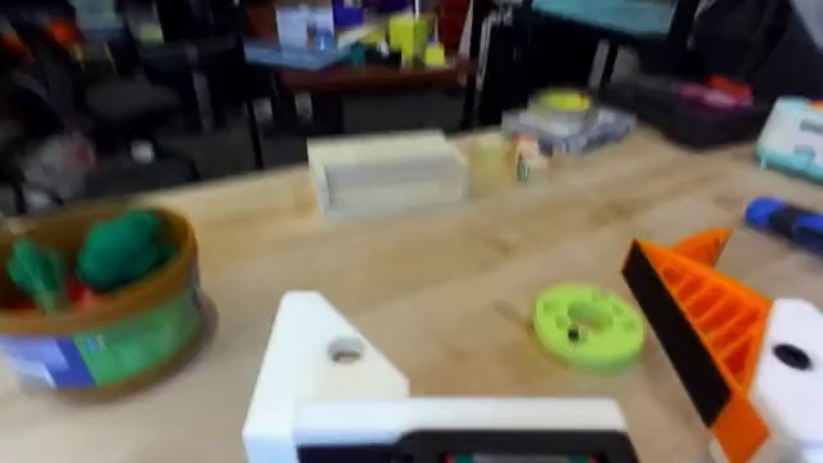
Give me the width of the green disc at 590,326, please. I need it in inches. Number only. 3.5
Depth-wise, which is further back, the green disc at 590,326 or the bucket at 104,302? green disc
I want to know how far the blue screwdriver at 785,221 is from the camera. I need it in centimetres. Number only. 52.7
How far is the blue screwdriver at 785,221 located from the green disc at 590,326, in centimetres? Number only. 30.6
